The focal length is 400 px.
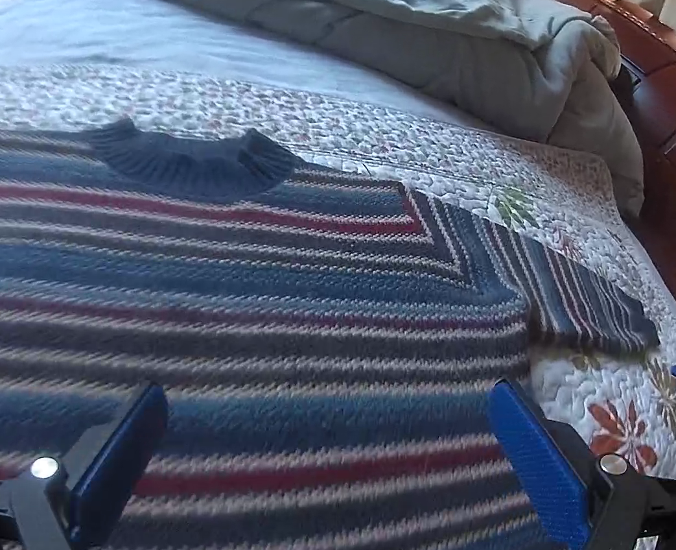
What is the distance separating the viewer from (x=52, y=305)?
180 millimetres

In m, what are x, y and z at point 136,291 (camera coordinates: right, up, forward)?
(-0.119, -0.010, 0.214)

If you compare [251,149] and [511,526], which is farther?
[251,149]

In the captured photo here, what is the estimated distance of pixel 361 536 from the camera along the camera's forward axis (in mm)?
172

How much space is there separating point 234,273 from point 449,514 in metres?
0.202

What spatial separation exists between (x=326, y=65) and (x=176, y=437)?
629 mm

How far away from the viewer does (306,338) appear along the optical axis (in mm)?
241

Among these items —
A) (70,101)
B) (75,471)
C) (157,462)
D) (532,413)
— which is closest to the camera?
(75,471)

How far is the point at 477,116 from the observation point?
70.9 centimetres

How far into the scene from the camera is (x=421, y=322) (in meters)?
0.287

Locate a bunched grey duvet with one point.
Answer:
(395, 15)

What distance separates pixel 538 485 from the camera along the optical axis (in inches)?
3.29

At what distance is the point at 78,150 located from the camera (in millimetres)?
267

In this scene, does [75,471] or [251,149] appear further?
[251,149]

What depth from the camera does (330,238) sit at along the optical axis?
31.5cm

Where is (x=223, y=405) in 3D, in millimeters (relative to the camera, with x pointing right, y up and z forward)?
(-59, -68, 193)

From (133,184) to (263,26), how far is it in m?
0.553
